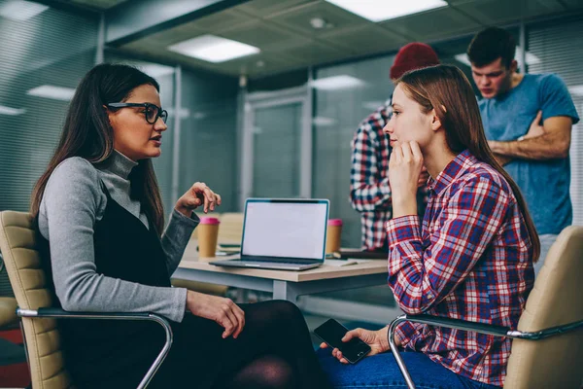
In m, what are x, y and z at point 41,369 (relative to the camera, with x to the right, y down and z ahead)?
(-0.60, 0.42, 1.21)

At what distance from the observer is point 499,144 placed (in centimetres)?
243

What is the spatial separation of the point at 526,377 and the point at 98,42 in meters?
5.11

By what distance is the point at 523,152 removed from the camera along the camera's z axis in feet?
7.90

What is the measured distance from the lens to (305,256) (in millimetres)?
1922

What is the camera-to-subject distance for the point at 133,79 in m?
1.48

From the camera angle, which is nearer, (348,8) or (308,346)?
(308,346)

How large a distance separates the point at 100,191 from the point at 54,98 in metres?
3.96

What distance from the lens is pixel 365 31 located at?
16.1ft

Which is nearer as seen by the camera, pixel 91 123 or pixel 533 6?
pixel 91 123

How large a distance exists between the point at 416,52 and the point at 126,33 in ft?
10.9

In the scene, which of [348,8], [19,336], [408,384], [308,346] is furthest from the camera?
[348,8]

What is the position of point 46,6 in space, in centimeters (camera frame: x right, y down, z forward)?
(-228, -175, 466)

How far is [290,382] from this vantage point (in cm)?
125

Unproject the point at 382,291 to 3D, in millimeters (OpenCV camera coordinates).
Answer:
(923, 983, 5098)

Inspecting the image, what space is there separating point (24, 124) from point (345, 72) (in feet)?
11.0

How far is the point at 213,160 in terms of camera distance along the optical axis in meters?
6.40

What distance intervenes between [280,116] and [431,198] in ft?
17.0

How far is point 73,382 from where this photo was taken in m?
1.30

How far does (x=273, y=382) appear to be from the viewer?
1.25 metres

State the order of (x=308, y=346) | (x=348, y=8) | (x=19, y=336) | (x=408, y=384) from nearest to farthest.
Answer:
1. (x=408, y=384)
2. (x=308, y=346)
3. (x=19, y=336)
4. (x=348, y=8)

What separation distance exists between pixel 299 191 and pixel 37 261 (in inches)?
192

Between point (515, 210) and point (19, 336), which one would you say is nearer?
point (515, 210)
